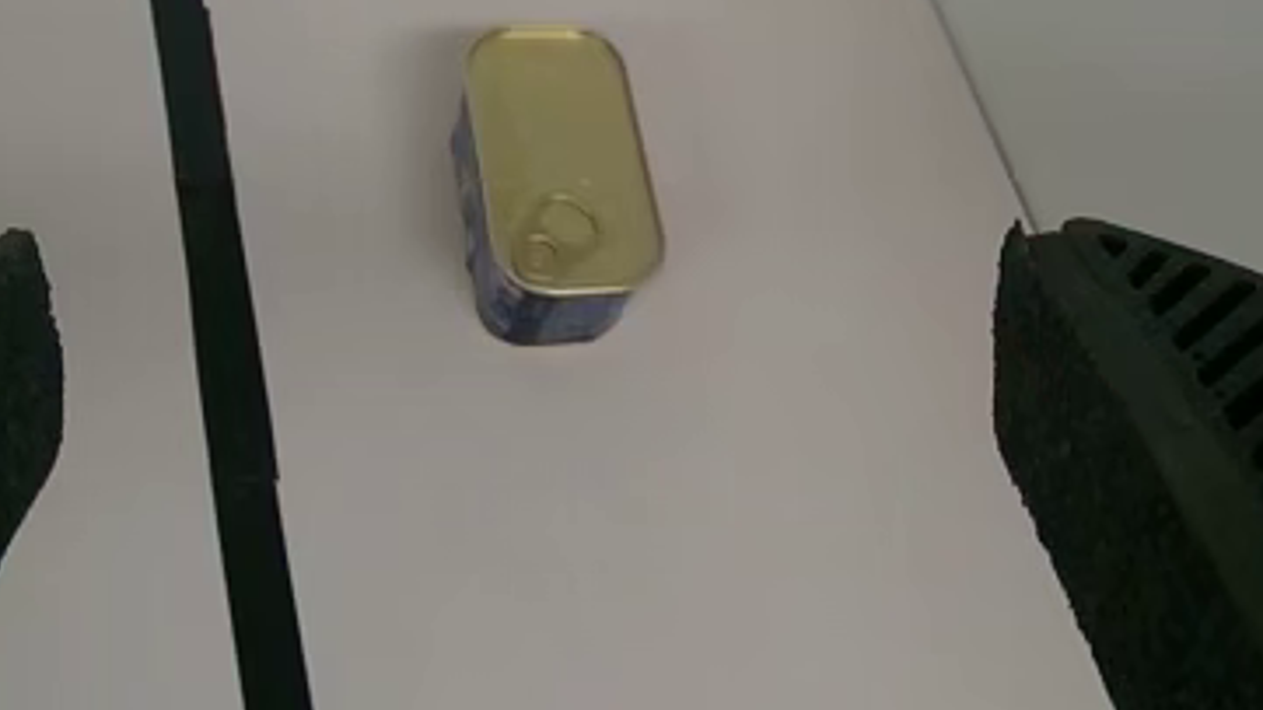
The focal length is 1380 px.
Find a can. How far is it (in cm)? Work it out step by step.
Pixel: (547, 159)
Edge pixels: (532, 26), (577, 341)
Span in pixels = sqrt((577 - 532)^2 + (341 - 26)^2) = 318 px
Real span: about 10.7 cm
Depth = focal length * real span / span in pixels = 1380 * 10.7 / 318 = 46.4 cm
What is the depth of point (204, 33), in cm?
49.0
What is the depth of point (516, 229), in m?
0.43
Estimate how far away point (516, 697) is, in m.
0.40
